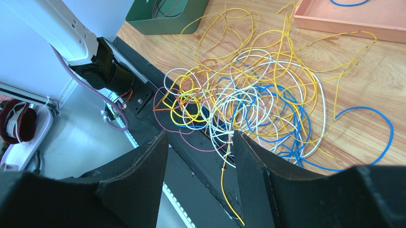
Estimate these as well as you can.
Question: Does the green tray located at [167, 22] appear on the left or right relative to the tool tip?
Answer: left

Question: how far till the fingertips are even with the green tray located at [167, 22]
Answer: ~37.6 cm

